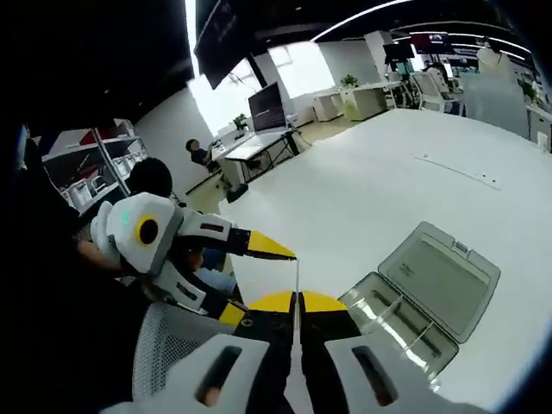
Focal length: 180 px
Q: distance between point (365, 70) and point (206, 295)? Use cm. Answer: Roughly 673.0cm.
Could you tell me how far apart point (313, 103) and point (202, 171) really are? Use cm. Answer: Roughly 339.3cm.
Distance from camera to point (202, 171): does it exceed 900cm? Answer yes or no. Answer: No.
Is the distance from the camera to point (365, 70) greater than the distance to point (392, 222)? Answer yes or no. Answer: Yes.
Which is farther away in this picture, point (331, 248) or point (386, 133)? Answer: Point (386, 133).
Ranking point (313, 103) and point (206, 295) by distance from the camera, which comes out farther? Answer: Point (313, 103).
